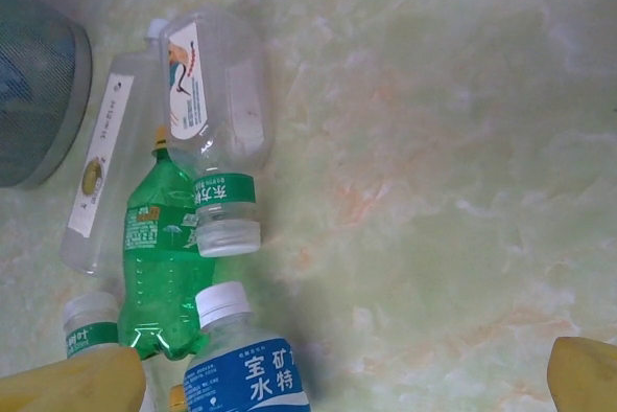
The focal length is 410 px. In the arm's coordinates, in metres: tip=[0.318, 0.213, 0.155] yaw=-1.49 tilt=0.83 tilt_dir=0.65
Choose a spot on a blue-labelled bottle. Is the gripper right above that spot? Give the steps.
Blue-labelled bottle: pixel (245, 375)
Spot straight below the gripper: (481, 327)
Error right in the image ≈ -0.107 m
Error up in the image ≈ -0.021 m
Image right, in the arm's axes = (cos(yaw), sin(yaw)) = (cos(-1.49), sin(-1.49)) = (0.081, -0.997)
Image up, in the arm's axes = (-sin(yaw), cos(yaw)) = (0.997, 0.081)
Move = error right × image right + error up × image up = -0.107 × (0.081, -0.997) + (-0.021) × (0.997, 0.081) = (-0.030, 0.105) m
Goal = tip + move = (0.318, 0.213) + (-0.030, 0.105) = (0.288, 0.318) m
Distance to move = √((-0.030)² + 0.105²) = 0.109 m
Lined up (within 0.02 m)? 0.109 ≥ 0.02, so no
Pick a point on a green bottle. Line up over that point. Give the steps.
Green bottle: pixel (157, 255)
Spot straight below the gripper: (481, 327)
Error right in the image ≈ -0.178 m
Error up in the image ≈ 0.046 m
Image right, in the arm's axes = (cos(yaw), sin(yaw)) = (cos(-1.49), sin(-1.49)) = (0.081, -0.997)
Image up, in the arm's axes = (-sin(yaw), cos(yaw)) = (0.997, 0.081)
Move = error right × image right + error up × image up = -0.178 × (0.081, -0.997) + 0.046 × (0.997, 0.081) = (0.031, 0.181) m
Goal = tip + move = (0.318, 0.213) + (0.031, 0.181) = (0.349, 0.394) m
Distance to move = √(0.031² + 0.181²) = 0.184 m
Lined up before the move (within 0.02 m)? 0.184 ≥ 0.02, so no
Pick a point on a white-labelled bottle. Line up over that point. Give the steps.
White-labelled bottle: pixel (99, 177)
Spot straight below the gripper: (481, 327)
Error right in the image ≈ -0.244 m
Error up in the image ≈ 0.107 m
Image right, in the arm's axes = (cos(yaw), sin(yaw)) = (cos(-1.49), sin(-1.49)) = (0.081, -0.997)
Image up, in the arm's axes = (-sin(yaw), cos(yaw)) = (0.997, 0.081)
Move = error right × image right + error up × image up = -0.244 × (0.081, -0.997) + 0.107 × (0.997, 0.081) = (0.087, 0.252) m
Goal = tip + move = (0.318, 0.213) + (0.087, 0.252) = (0.405, 0.465) m
Distance to move = √(0.087² + 0.252²) = 0.267 m
Lined up before the move (within 0.02 m)? 0.267 ≥ 0.02, so no
